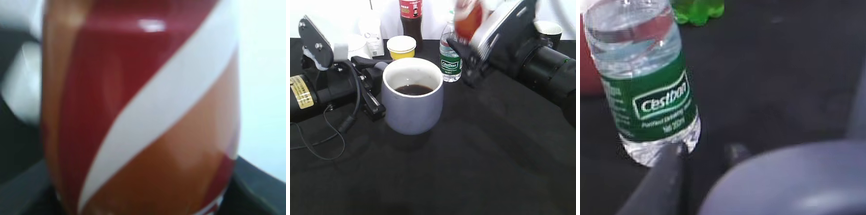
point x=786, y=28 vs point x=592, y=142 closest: point x=592, y=142
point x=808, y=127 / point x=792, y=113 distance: 1.8 cm
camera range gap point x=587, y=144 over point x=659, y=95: 6.4 cm
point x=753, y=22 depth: 47.5 cm
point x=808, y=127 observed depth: 33.7 cm
